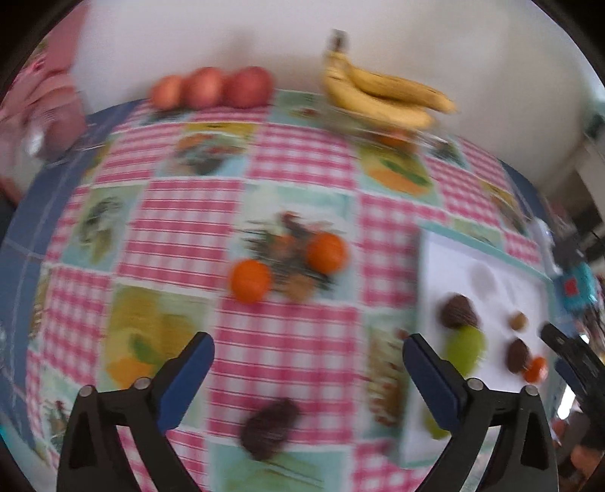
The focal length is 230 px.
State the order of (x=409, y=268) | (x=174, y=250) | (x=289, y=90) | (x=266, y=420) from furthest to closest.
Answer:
1. (x=289, y=90)
2. (x=409, y=268)
3. (x=174, y=250)
4. (x=266, y=420)

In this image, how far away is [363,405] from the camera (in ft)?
0.54

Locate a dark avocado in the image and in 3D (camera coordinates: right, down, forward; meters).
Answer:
(268, 432), at (-0.025, 0.111, 0.126)

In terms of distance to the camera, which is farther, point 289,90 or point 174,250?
point 289,90

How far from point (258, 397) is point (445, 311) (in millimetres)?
177

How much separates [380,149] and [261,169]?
0.17m

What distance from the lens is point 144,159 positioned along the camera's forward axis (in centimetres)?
22.9

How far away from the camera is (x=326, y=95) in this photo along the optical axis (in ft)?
0.75

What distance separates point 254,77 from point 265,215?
0.755ft

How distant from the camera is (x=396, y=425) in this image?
0.16 meters

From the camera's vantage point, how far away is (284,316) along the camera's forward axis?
18.6 centimetres

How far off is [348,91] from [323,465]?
1.248 feet

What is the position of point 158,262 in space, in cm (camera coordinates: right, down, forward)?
(-14.0, -0.4, 18.7)

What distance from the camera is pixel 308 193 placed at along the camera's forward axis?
0.23 metres

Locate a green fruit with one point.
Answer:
[467, 347]

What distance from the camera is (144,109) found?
28.5 cm

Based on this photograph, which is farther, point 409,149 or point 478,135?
point 478,135

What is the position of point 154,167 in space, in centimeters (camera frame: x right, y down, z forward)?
(-18.9, -12.3, 22.5)

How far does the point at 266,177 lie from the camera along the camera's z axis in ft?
0.77
